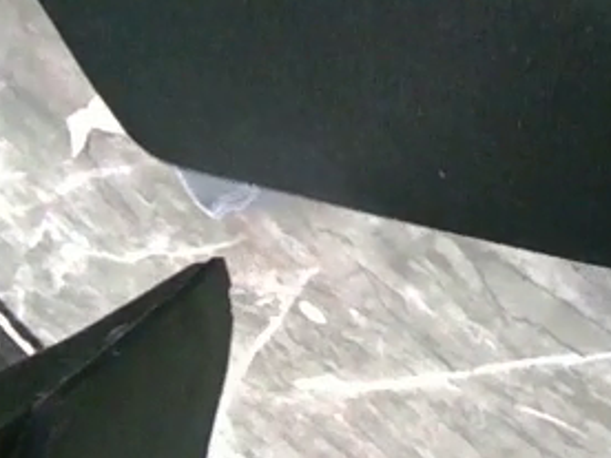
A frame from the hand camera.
* **more distant of the point at column 182, row 80 / the point at column 470, row 337:** The point at column 470, row 337
* **lens-to-point at column 379, row 359 distance:** 0.27 m
* **true distance the point at column 182, row 80 to the point at column 350, row 47:** 0.04 m
* **3D distance between the point at column 543, row 335 and the point at column 379, row 359:** 0.06 m
* **distance from camera to the point at column 543, row 335:** 0.22 m
* **the point at column 384, row 122 depth:** 0.15 m
